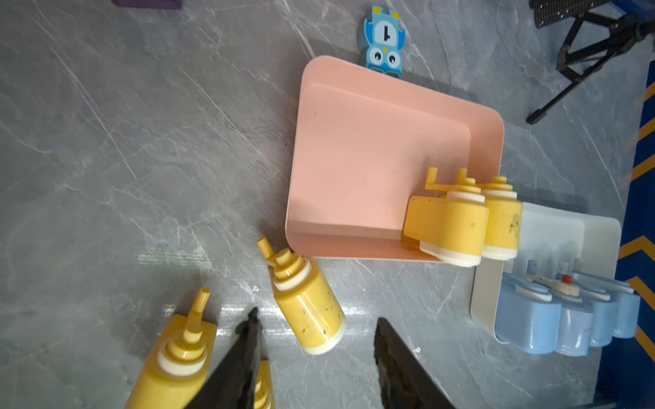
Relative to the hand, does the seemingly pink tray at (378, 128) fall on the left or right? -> right
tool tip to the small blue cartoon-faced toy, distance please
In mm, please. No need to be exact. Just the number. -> 291
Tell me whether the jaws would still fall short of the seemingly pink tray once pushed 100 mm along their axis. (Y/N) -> Y
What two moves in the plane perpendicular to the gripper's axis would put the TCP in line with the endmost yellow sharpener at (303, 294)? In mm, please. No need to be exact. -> left: 14, down: 57
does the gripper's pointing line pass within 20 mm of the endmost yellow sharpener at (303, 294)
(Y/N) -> N
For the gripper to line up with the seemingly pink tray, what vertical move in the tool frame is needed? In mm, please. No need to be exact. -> up: 34
